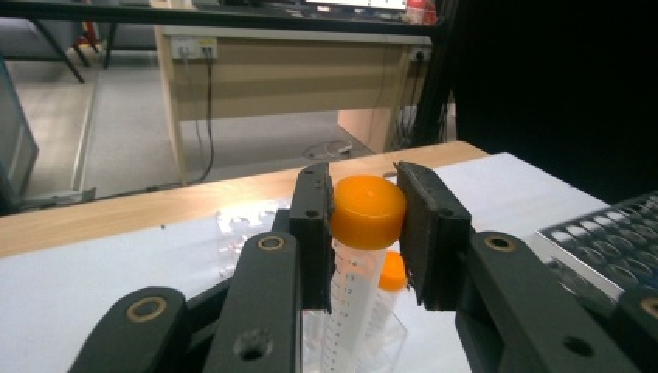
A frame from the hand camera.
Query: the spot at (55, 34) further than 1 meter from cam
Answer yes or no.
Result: yes
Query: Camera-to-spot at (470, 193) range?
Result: 0.49 meters
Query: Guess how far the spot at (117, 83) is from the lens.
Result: 2.81 meters
